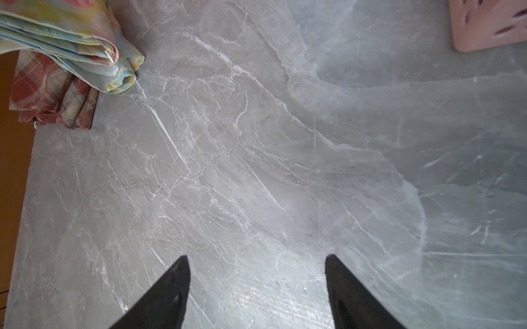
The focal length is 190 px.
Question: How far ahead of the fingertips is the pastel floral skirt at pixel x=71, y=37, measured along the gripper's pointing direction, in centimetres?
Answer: 22.2

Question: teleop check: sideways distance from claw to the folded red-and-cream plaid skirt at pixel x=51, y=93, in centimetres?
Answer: 34.9 left

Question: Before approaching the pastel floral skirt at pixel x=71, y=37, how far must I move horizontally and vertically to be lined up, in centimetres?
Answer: 23.8 left, 11.2 up

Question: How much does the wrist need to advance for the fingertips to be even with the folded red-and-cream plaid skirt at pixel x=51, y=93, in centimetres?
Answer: 27.2

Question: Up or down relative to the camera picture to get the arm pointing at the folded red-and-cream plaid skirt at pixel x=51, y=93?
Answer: up

